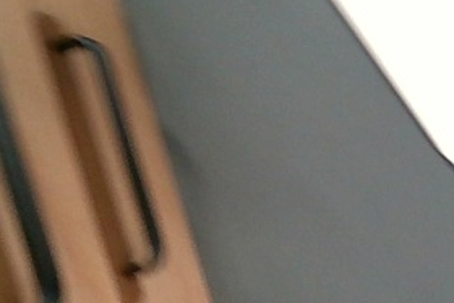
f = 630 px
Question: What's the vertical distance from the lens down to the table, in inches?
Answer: approx. 20.7 inches

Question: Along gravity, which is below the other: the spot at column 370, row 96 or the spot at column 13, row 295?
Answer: the spot at column 370, row 96

